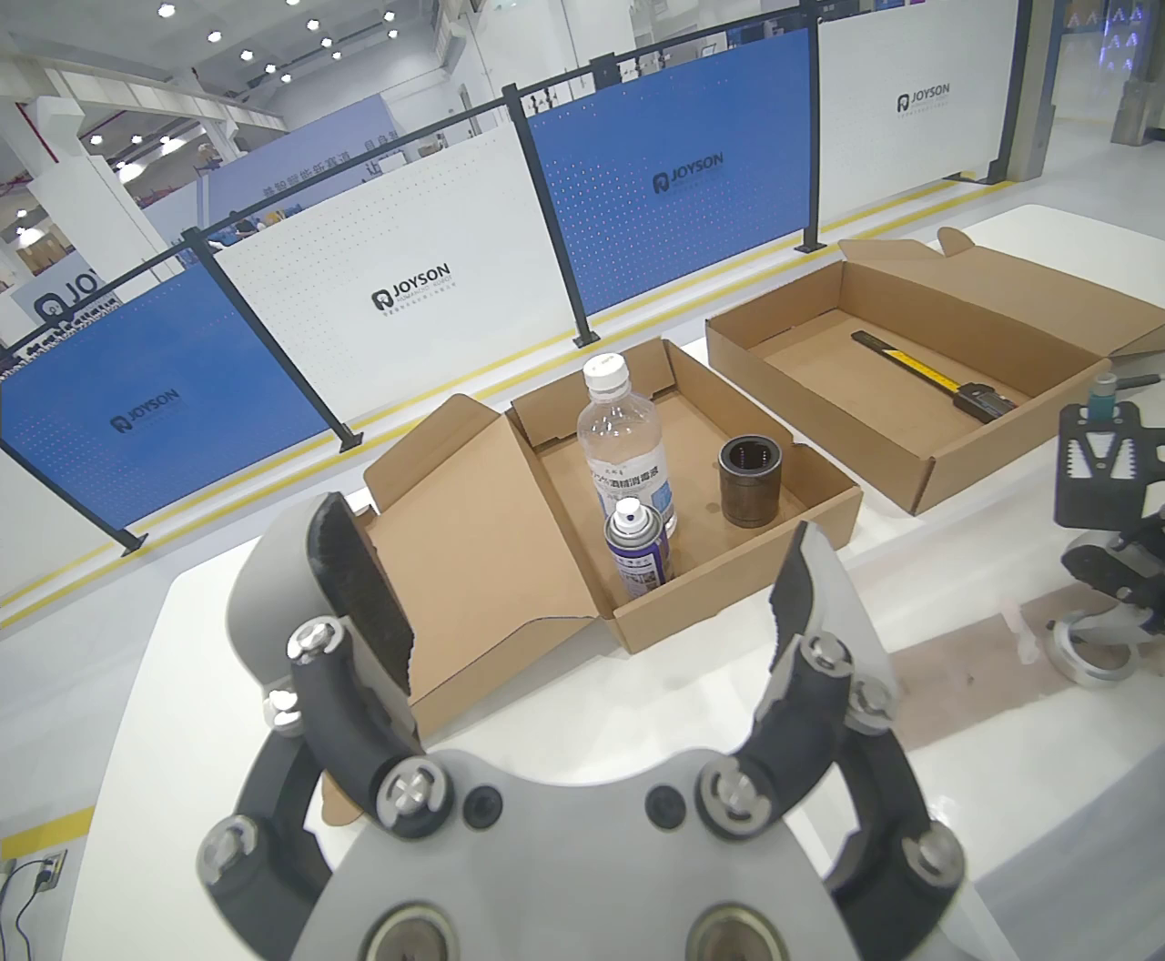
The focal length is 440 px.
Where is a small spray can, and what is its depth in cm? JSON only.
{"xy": [637, 551], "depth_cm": 30.6}
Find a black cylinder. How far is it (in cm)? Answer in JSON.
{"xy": [751, 481], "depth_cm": 35.3}
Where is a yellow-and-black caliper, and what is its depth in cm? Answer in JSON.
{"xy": [928, 376], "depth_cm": 45.0}
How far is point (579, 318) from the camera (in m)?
2.405
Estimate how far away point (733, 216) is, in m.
2.299
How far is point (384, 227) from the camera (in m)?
1.946
